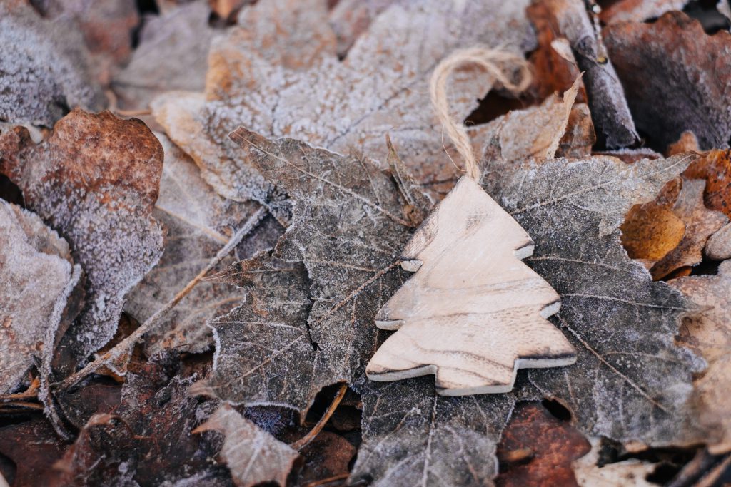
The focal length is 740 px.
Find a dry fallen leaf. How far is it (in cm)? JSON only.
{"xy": [190, 253], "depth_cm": 23.1}
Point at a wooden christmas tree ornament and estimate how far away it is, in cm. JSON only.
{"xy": [467, 282], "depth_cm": 19.0}
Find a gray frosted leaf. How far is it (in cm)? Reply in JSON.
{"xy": [606, 296], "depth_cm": 19.2}
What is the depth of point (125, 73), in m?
0.31
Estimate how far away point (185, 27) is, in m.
0.32
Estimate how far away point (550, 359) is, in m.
0.18
